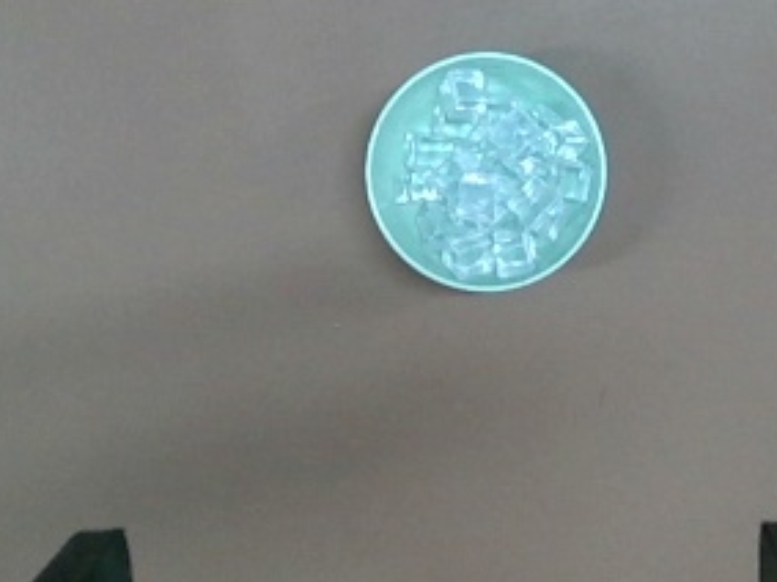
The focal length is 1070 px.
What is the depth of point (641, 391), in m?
0.66
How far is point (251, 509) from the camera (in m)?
0.66
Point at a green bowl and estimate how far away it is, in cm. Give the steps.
Location: (525, 78)
Endpoints: (401, 87), (572, 257)
Apparent size = √((572 - 401)² + (257 - 87)²) = 241 px
Real size ≈ 13.6 cm
Depth = focal length · real size / apparent size = 1070 · 13.6 / 241 = 60.4 cm
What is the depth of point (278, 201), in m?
0.65
